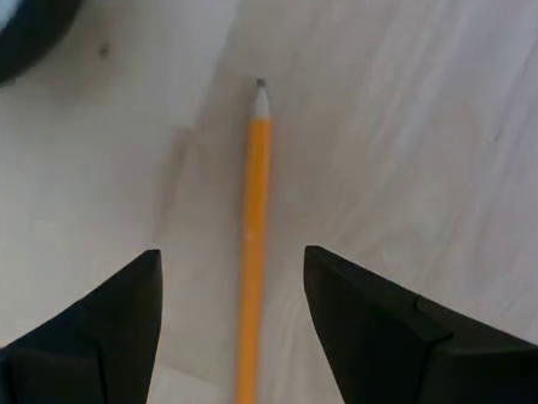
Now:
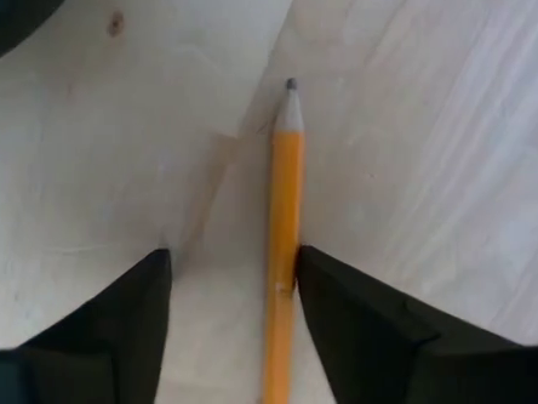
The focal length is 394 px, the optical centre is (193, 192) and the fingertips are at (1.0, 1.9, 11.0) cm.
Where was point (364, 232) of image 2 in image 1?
[301, 204]
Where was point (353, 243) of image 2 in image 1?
[292, 214]
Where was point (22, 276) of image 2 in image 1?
[45, 239]
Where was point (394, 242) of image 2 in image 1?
[324, 214]
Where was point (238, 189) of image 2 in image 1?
[196, 172]
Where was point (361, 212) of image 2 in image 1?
[296, 190]
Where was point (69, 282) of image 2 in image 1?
[79, 243]
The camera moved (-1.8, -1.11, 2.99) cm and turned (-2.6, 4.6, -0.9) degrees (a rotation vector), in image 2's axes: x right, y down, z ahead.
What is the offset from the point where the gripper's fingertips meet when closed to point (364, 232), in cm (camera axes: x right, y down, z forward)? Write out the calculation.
Same point in image 1: (301, 204)
Lens distortion: small
Without the rotation = (301, 204) rotated by (2.6, -4.6, 0.9) degrees = (268, 187)
Shift in x = 268 - 364 = -96 px
Pixels from centre = 268 - 193 = 75 px
Depth = (focal length × move right - pixels from centre × move ahead) / shift = (394 × (-1.8) - 75 × 2.99) / (-96) = (-709.2 - 224.25) / (-96) = -933.45 / (-96) = 9.7 cm
Right of the camera = (x - centre x) × depth / focal length = (364 - 193) × 9.7 / 394 = 4.2 cm
Down from the camera = (y - centre y) × depth / focal length = (232 - 192) × 9.7 / 394 = 1.0 cm
From the fingertips = (right, down, depth) - fingertips = (4.2, 1.0, 9.7) - (1.0, 1.9, 11.0) = (3.2, -0.9, -1.3) cm
Between the fingers? maybe
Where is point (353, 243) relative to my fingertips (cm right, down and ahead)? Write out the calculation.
Same point in image 1: (292, 214)
Lens distortion: small
Without the rotation = (292, 214) rotated by (2.6, -4.6, 0.9) degrees = (259, 197)
Shift in x = 259 - 353 = -94 px
Pixels from centre = 259 - 193 = 66 px
Depth = (focal length × move right - pixels from centre × move ahead) / shift = (394 × (-1.8) - 66 × 2.99) / (-94) = (-709.2 - 197.34) / (-94) = -906.54 / (-94) = 9.6 cm
Right of the camera = (x - centre x) × depth / focal length = (353 - 193) × 9.6 / 394 = 3.9 cm
Down from the camera = (y - centre y) × depth / focal length = (243 - 192) × 9.6 / 394 = 1.2 cm
From the fingertips = (right, down, depth) - fingertips = (3.9, 1.2, 9.6) - (1.0, 1.9, 11.0) = (2.9, -0.7, -1.4) cm
Between the fingers? maybe
